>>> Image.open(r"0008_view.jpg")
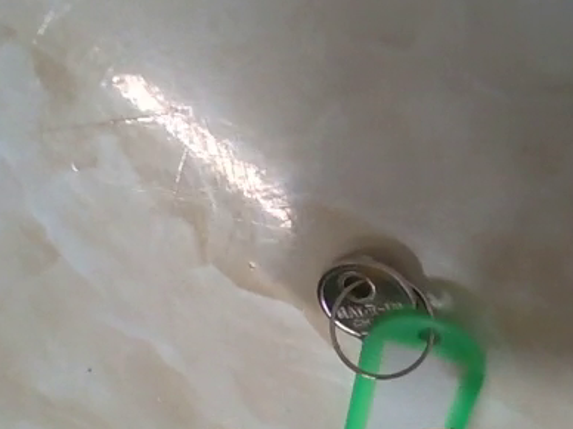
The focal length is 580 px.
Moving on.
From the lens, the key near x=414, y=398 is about 110 millimeters away.
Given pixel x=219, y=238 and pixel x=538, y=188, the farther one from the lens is pixel x=219, y=238.
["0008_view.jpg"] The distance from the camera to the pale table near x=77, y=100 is 105 millimeters.
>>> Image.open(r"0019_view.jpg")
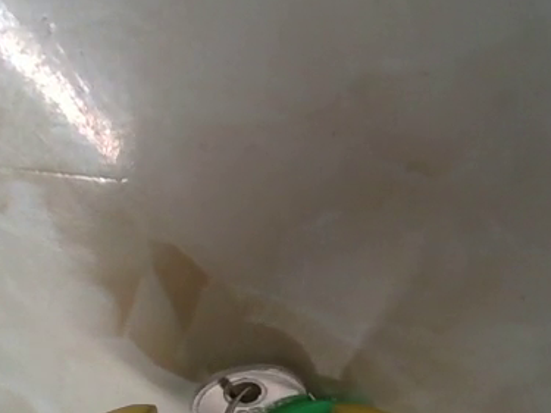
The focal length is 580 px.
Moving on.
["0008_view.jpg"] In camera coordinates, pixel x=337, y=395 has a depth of 116 millimeters.
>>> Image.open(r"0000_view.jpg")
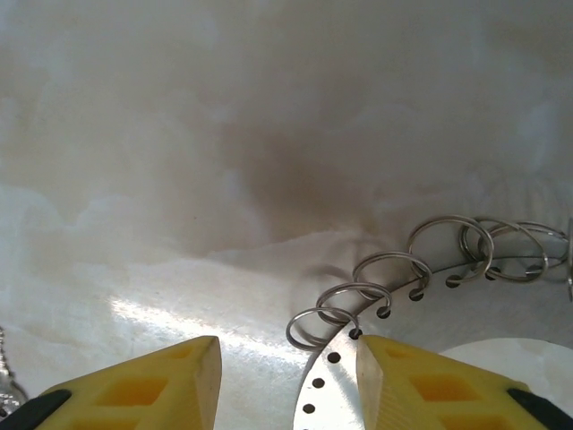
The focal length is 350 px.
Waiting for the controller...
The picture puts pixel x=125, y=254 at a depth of 115 millimeters.
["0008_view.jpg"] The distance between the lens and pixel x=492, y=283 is 95 millimeters.
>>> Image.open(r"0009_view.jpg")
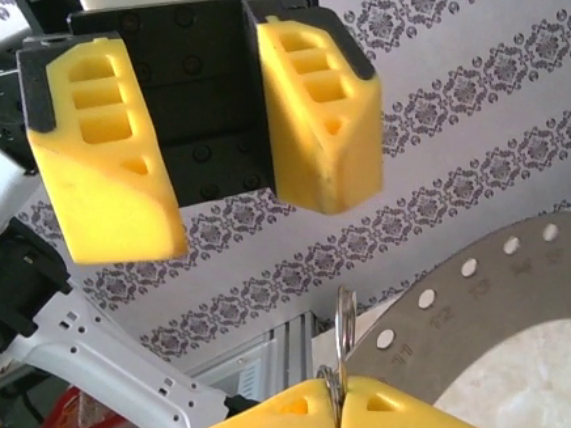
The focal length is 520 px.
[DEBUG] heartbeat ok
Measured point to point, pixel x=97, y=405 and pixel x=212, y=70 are 903 millimeters apart.
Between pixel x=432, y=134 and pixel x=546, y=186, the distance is 201 millimeters.
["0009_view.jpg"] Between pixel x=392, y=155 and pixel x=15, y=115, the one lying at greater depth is pixel x=392, y=155.
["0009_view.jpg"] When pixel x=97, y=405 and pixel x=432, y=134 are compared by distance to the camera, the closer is pixel x=432, y=134.
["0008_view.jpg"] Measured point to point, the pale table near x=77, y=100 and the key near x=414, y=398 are 83 millimeters apart.
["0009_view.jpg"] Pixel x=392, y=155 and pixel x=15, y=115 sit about 539 millimeters from each other.
